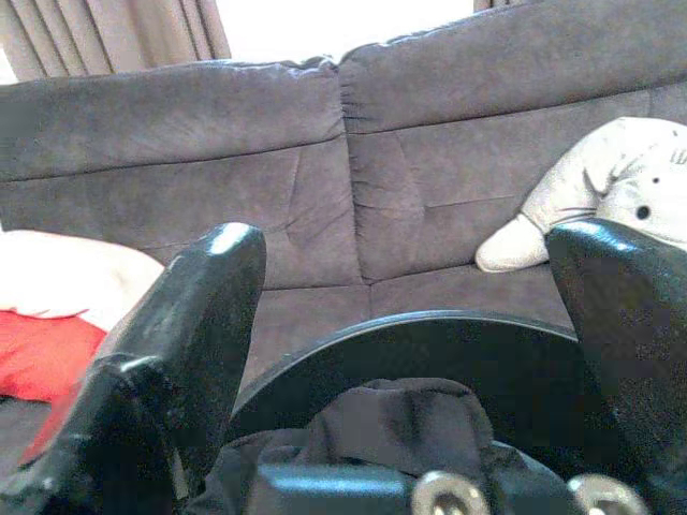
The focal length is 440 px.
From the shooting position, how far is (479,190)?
905mm

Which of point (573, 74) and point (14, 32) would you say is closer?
point (573, 74)

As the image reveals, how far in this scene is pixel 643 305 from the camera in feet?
0.231

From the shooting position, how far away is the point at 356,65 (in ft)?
3.180

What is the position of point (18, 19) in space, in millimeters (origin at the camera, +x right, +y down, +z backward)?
(-858, -610, -1140)

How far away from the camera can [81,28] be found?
44.55 inches

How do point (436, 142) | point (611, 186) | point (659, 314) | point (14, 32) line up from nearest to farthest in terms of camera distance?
point (659, 314) < point (611, 186) < point (436, 142) < point (14, 32)

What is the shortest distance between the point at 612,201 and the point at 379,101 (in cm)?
49.9

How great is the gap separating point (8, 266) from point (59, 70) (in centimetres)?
69.9

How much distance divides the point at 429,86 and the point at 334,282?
0.470m

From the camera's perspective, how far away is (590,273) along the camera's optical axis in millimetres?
86

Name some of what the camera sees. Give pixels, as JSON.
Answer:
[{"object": "dark cloth", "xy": [397, 424]}]

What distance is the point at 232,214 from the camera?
939 millimetres

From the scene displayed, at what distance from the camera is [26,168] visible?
1005 mm

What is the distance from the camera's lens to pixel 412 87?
92.8 centimetres

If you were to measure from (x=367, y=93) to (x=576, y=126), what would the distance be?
444 mm

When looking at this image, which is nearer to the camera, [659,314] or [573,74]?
[659,314]

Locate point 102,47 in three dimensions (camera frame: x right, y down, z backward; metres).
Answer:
(-0.655, -0.552, -1.164)
